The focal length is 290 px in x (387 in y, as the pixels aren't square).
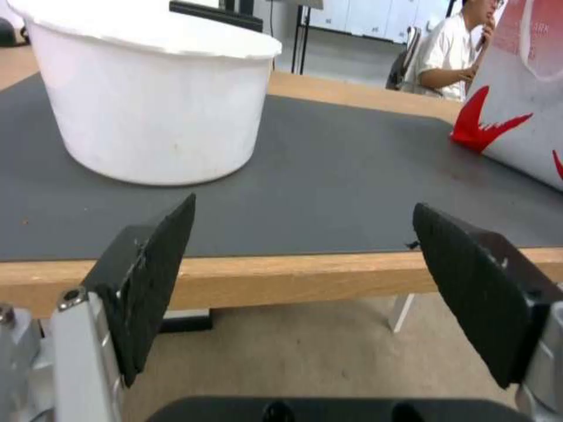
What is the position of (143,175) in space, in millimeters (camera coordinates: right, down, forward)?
(-123, -26, 257)

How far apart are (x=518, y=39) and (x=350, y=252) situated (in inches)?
15.52

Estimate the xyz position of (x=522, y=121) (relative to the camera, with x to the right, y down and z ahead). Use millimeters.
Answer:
(369, -106, 429)

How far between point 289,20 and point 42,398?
311.1cm

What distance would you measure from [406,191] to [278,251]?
0.664 ft

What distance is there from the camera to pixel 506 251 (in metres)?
0.089

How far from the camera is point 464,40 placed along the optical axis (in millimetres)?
2038

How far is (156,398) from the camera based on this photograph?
0.949 m

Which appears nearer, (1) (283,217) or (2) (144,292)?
(2) (144,292)

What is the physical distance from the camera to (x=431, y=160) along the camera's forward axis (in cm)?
44.8

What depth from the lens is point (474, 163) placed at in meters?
0.472

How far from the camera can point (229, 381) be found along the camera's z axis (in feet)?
3.365

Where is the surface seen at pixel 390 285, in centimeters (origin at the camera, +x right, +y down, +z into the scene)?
(10.3, 5.0, 26.6)

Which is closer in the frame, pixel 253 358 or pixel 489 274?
pixel 489 274

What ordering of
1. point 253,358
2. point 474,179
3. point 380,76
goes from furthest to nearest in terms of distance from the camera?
point 380,76
point 253,358
point 474,179

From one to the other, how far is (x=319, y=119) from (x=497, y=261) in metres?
0.435

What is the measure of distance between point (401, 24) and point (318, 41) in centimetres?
90.5

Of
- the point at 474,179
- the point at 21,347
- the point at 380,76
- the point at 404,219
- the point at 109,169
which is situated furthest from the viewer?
the point at 380,76

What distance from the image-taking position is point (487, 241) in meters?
0.092

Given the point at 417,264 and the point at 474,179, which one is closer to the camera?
the point at 417,264

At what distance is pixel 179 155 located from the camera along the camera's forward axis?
0.838 ft

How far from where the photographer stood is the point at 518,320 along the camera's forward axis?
76mm

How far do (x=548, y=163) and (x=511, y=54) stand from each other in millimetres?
134
